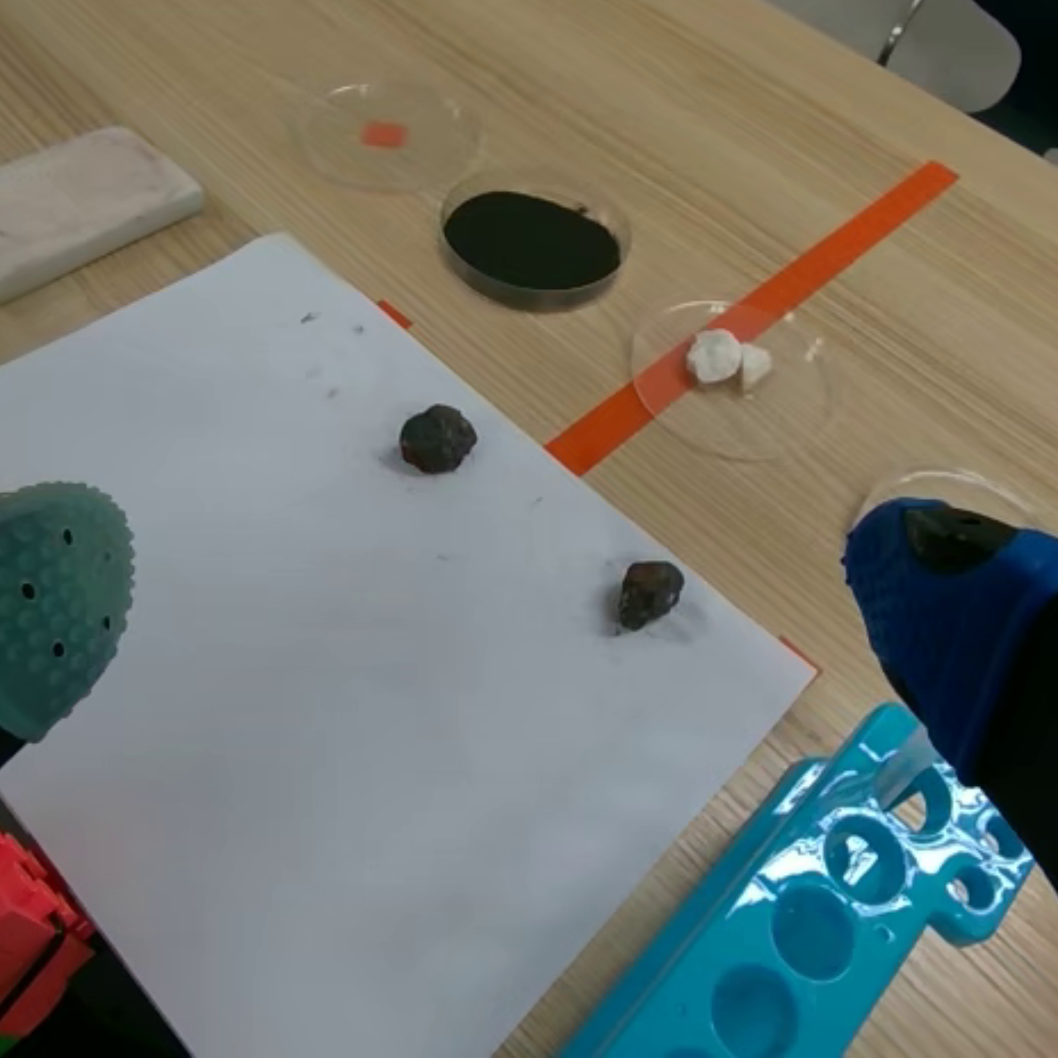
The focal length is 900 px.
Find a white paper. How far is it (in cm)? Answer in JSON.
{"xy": [375, 767], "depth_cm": 27.5}
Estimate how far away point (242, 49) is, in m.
0.475
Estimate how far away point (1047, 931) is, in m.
0.274
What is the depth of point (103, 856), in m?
0.250
